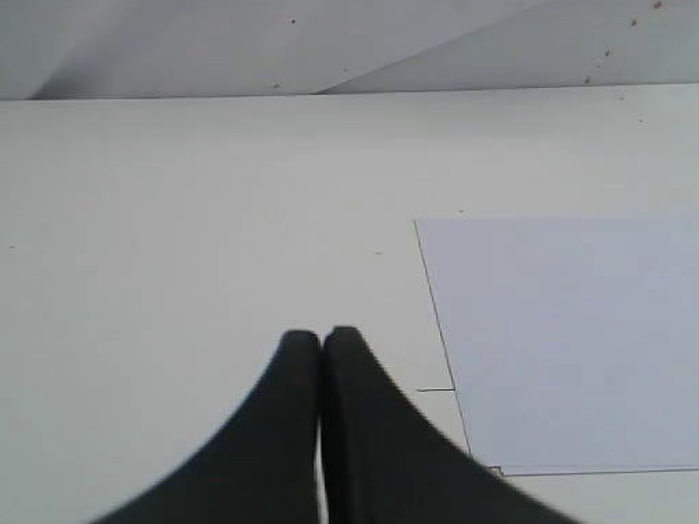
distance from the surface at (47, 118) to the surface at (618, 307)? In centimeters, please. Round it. 53
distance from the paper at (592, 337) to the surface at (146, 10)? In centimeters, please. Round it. 49
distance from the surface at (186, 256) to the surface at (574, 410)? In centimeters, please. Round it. 26
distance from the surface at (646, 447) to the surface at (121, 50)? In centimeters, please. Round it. 57
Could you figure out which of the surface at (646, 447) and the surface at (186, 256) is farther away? surface at (186, 256)
